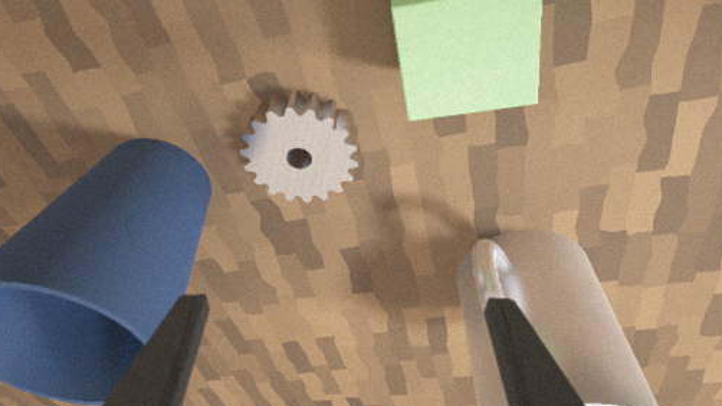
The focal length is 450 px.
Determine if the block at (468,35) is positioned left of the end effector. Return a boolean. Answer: false
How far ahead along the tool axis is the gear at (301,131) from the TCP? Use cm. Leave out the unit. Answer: 9.6
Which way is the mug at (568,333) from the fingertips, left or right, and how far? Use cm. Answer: 9.3 right
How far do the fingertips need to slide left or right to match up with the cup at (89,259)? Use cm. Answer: 8.6 left
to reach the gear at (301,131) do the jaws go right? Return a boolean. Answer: false
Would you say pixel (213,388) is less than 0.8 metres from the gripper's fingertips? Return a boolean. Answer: true
